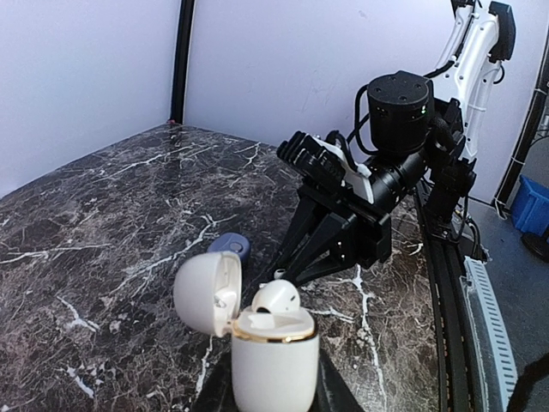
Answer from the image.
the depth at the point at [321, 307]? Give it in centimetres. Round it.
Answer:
32 centimetres
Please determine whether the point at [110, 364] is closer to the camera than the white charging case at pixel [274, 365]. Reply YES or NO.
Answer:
NO
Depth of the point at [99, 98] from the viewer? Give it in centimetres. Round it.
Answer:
58 centimetres
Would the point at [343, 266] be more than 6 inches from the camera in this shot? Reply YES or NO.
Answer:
YES
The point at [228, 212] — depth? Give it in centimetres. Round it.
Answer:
46 centimetres
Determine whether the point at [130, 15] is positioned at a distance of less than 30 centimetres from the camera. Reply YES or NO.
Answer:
NO
